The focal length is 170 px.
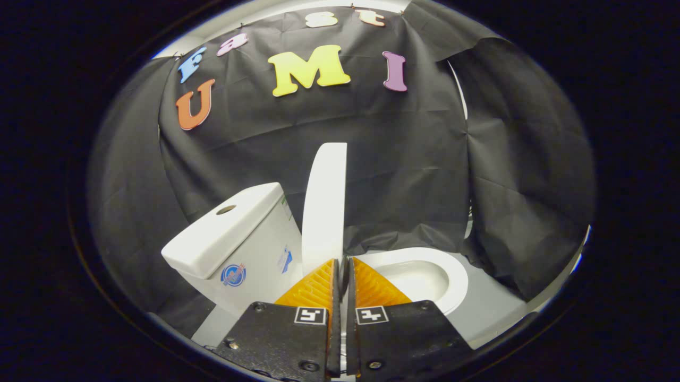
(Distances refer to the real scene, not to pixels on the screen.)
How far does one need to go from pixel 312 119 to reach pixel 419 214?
3.156ft

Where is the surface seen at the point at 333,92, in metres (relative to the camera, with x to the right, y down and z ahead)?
(-0.054, -0.569, 0.700)

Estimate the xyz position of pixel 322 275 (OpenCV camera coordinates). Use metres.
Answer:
(-0.017, 0.071, 0.114)

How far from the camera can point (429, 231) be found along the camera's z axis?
1125mm

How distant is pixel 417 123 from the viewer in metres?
0.816

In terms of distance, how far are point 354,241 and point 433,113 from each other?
1107 millimetres

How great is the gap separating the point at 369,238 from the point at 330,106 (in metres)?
1.024

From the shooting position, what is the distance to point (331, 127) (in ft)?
2.637

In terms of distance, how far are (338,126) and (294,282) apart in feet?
2.601

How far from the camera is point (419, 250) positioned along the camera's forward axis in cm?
50.7

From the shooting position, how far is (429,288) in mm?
422

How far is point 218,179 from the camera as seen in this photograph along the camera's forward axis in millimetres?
788

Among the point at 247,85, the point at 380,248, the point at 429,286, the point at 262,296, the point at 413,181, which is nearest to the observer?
the point at 262,296

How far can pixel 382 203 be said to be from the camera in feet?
3.556

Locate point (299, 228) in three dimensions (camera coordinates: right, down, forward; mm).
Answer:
(-299, 266, 1080)

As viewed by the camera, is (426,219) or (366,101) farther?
(426,219)

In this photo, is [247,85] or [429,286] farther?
[247,85]

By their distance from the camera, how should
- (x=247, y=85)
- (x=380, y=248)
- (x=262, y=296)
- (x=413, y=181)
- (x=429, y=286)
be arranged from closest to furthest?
1. (x=262, y=296)
2. (x=429, y=286)
3. (x=247, y=85)
4. (x=413, y=181)
5. (x=380, y=248)

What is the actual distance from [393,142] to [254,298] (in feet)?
3.167

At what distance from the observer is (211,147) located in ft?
2.274

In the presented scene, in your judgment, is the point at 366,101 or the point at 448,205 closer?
the point at 366,101

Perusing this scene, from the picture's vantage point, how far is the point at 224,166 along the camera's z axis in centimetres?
76.9

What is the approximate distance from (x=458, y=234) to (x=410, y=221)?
0.426 meters
